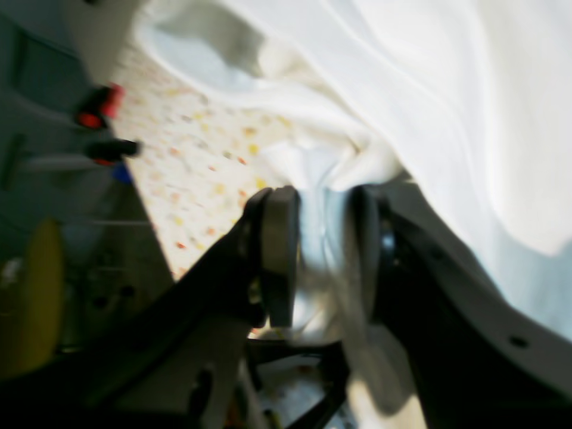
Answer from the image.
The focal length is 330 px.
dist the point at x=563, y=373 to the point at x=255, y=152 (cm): 30.4
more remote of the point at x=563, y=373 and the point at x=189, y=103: point at x=189, y=103
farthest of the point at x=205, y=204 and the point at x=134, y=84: point at x=134, y=84
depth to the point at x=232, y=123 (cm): 36.2
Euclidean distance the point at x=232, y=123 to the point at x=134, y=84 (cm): 27.9
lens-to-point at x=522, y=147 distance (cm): 16.3
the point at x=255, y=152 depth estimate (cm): 33.0
